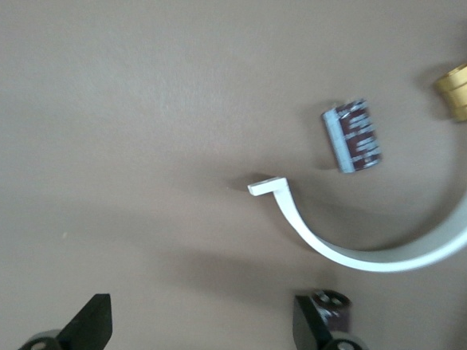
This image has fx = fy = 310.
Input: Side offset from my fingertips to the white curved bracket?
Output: right by 178mm
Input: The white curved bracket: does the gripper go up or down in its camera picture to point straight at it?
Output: up
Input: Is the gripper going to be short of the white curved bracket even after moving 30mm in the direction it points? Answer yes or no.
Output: yes
